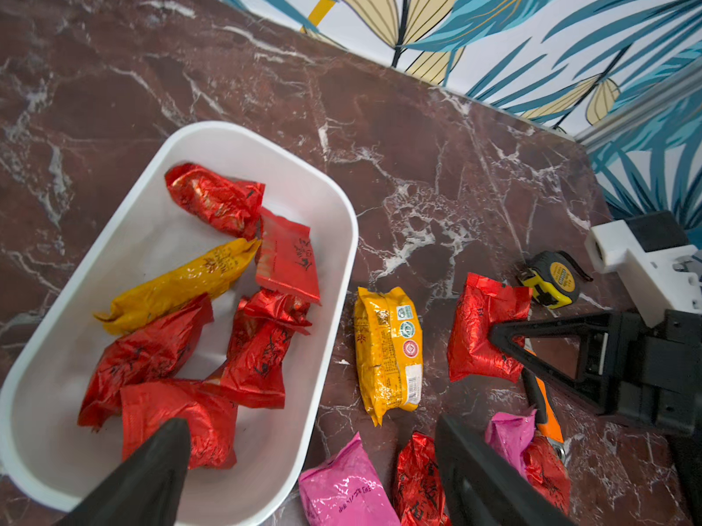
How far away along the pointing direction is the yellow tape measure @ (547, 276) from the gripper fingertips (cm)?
28.2 cm
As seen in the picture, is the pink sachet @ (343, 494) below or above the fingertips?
below
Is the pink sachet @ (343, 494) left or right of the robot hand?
right
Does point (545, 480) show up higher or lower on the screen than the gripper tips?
lower
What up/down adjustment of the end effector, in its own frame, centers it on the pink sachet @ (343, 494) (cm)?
14.3 cm down
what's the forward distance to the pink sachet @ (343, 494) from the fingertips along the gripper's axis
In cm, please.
5.4 cm
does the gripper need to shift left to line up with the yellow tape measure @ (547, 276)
nope
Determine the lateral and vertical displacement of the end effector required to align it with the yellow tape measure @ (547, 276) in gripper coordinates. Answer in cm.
31.8 cm right, then 10.8 cm down
